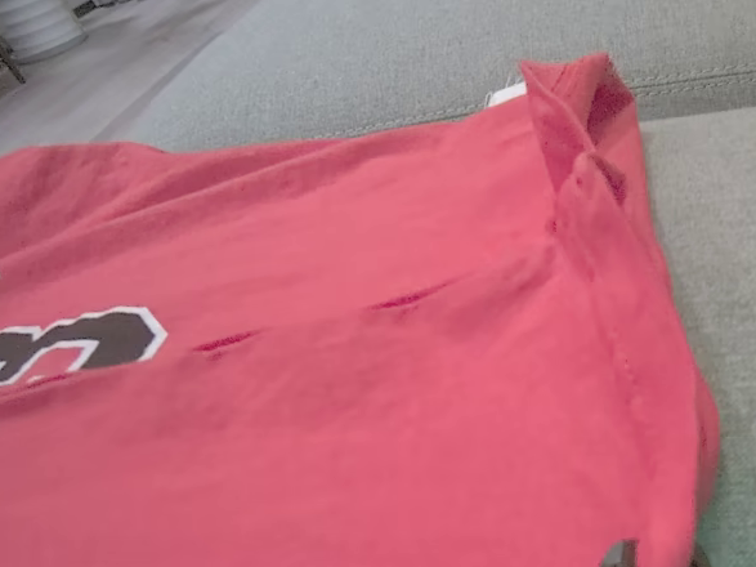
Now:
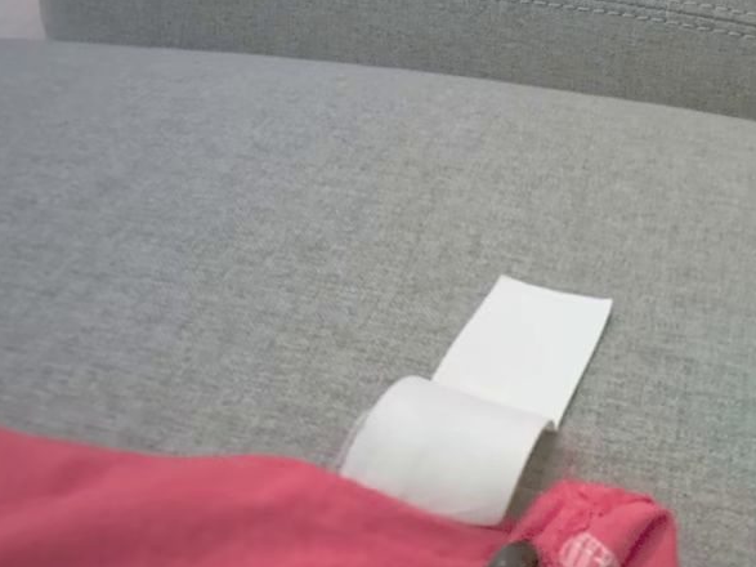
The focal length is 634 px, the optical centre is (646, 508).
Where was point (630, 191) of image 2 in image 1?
hidden
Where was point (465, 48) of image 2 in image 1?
hidden
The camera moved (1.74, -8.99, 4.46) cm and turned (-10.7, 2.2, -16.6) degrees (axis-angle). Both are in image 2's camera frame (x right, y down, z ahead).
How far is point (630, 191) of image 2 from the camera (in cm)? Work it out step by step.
In image 1: hidden, so can't triangulate
Estimated depth ≈ 15.1 cm
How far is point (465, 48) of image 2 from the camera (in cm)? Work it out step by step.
In image 1: hidden, so can't triangulate
Estimated depth ≈ 28.1 cm
